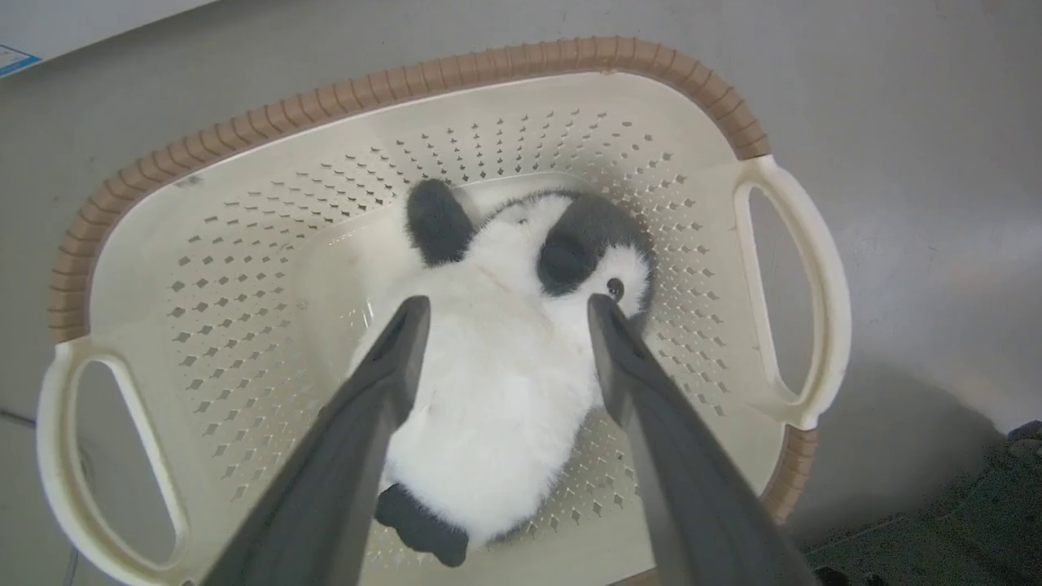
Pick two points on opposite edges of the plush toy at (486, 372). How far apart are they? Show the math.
Real size ≈ 20.6 cm
Opposite edges: (425, 551), (549, 191)
Size in pixels = √((549 - 425)² + (551 - 191)²) = 381 px
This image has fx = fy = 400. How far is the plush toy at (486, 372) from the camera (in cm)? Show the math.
Distance from the camera = focal length · real size / size in pixels = 400 · 20.6 / 381 = 21.6 cm
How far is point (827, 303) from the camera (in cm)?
14.9
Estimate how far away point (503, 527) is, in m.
0.200
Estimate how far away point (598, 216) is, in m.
0.233
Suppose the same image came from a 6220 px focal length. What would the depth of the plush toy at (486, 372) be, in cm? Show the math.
Distance from the camera = focal length · real size / size in pixels = 6220 · 20.6 / 381 = 336.3 cm
